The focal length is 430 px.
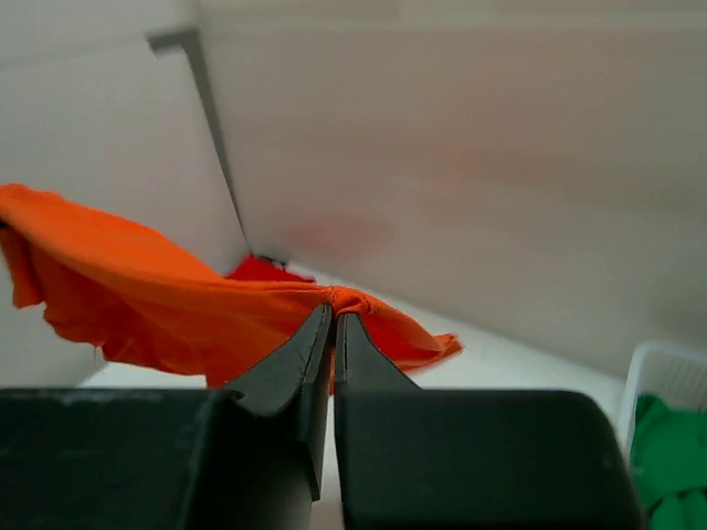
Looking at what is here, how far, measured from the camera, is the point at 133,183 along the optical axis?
0.854 m

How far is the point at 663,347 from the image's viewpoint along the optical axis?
2.172ft

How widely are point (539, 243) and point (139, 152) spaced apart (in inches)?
30.08

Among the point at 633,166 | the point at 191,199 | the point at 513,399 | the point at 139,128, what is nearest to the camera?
the point at 513,399

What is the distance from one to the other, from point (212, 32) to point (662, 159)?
0.793 meters

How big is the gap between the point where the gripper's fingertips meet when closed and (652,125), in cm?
57.2

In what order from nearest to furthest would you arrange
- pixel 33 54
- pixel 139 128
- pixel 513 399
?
1. pixel 513 399
2. pixel 33 54
3. pixel 139 128

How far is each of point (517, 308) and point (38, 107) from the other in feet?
2.890

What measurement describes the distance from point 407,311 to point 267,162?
0.445 meters

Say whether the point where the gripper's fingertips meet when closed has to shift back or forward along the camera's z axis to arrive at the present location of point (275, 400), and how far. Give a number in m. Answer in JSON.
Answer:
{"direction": "back", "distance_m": 0.077}

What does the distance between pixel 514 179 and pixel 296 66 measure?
0.424m

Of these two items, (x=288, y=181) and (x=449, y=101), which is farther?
(x=288, y=181)

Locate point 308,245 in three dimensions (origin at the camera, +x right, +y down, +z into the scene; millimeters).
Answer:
(-107, -62, 1033)

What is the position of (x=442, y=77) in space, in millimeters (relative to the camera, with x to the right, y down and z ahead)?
(130, -285, 632)

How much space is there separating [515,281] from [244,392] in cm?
75.8

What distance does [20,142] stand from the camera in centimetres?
67.6

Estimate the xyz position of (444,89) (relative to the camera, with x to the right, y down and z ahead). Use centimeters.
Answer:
(13.5, -27.0, 64.0)

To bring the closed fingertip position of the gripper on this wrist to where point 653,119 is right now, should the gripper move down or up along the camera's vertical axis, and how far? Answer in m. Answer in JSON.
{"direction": "up", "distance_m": 0.204}

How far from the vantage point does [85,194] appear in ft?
2.568

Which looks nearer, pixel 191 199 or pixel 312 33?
pixel 312 33

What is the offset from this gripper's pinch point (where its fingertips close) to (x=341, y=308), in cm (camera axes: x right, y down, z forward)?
(0.2, -0.4, 0.0)

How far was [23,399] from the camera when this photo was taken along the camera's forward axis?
0.112ft

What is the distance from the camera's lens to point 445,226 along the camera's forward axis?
782mm

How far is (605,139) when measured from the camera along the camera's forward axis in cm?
56.6

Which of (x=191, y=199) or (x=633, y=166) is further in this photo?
(x=191, y=199)

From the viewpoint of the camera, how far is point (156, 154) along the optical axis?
879 millimetres

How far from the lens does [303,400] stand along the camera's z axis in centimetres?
8.1
